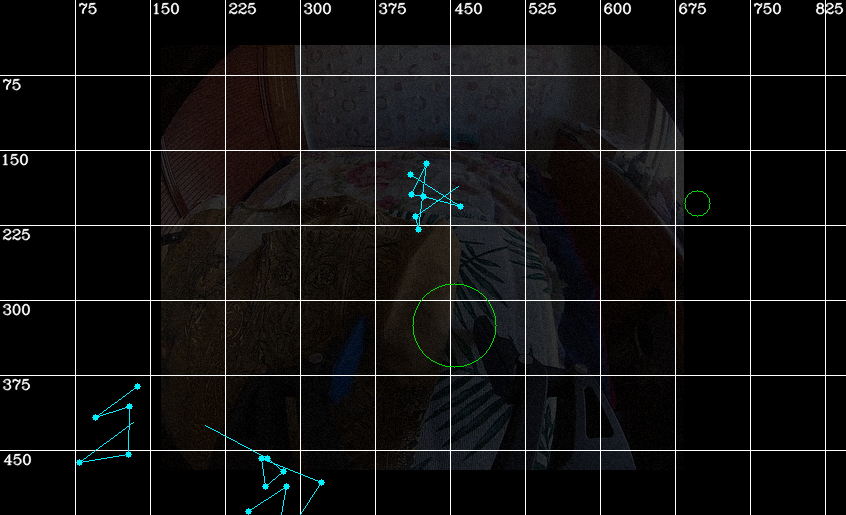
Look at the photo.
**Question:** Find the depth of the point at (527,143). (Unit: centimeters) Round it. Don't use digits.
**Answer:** One hundred thirty-four centimetres

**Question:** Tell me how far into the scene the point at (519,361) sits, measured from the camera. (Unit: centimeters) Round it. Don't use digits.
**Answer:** Seven centimetres

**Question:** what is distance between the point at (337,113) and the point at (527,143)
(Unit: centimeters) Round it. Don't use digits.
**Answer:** One hundred seventy-four centimetres

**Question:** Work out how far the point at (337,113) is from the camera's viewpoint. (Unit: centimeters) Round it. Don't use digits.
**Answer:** One hundred thirty-six centimetres

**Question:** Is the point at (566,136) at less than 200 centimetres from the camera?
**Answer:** Yes

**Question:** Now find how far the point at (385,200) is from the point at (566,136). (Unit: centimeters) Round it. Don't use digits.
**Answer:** One hundred sixty-five centimetres

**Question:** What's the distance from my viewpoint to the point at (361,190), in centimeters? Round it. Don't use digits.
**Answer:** Sixty-seven centimetres

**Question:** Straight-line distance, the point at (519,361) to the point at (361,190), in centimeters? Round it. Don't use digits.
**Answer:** Seventy-two centimetres

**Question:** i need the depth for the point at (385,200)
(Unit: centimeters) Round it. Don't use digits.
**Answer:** Sixty-one centimetres

